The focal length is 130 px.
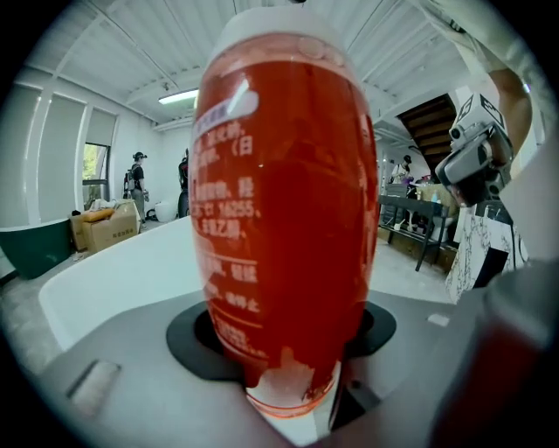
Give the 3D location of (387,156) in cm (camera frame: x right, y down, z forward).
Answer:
(334.7, -211.9, 326.9)

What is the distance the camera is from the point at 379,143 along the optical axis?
3.191 m

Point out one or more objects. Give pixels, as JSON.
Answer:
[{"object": "red bottle", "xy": [279, 220]}]

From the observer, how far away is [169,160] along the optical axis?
2.756 metres

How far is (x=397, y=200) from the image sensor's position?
1547mm

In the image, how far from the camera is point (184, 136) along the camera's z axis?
2.662 meters

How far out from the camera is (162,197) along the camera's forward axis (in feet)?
9.706

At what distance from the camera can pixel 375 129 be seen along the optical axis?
2.521 m

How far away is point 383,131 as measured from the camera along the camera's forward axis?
2.531 meters

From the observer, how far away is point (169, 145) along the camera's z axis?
8.731 feet

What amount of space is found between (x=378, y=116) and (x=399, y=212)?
86.11 inches

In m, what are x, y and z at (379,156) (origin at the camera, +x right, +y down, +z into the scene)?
(3.019, -2.065, 3.284)

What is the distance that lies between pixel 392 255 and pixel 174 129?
5599 mm
